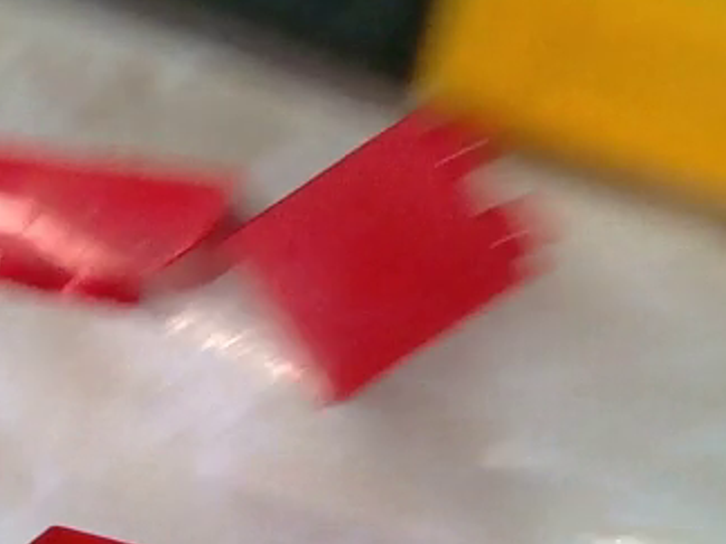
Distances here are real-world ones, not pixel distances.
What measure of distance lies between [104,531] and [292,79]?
9.6cm

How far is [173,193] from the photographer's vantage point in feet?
0.461

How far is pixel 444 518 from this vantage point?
0.164 meters

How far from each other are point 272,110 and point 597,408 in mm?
83

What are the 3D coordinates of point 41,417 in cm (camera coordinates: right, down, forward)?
(-6.4, 2.9, 16.8)

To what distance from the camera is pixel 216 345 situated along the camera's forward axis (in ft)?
0.555

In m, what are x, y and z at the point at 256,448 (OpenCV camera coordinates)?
(-0.020, 0.034, 0.166)

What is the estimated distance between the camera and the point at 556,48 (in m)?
0.131

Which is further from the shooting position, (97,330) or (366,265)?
(97,330)

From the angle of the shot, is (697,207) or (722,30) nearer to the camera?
(722,30)

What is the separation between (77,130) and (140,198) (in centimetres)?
4.5

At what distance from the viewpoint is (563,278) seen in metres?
0.169

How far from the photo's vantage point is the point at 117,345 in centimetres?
17.0

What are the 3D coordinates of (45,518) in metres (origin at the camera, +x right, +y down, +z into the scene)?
(-0.063, 0.049, 0.166)

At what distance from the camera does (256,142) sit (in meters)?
0.174

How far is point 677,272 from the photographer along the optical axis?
168 millimetres

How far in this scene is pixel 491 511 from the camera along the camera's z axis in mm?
164

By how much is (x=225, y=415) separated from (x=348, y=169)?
0.186 ft

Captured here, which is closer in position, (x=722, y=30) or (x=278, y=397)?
(x=722, y=30)

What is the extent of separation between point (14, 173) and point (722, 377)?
0.129 meters

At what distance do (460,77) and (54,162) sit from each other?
0.217 ft
